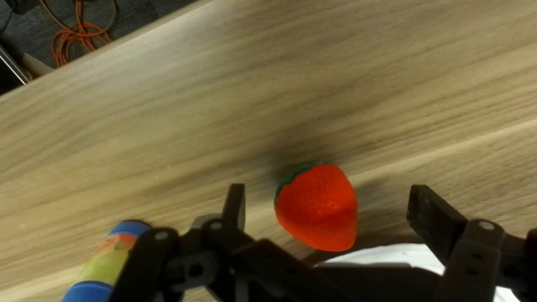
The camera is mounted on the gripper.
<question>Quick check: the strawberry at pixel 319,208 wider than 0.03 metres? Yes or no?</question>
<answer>Yes</answer>
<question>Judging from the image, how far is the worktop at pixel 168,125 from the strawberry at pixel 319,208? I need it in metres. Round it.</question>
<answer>0.10</answer>
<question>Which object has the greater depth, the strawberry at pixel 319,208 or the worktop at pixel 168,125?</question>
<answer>worktop</answer>
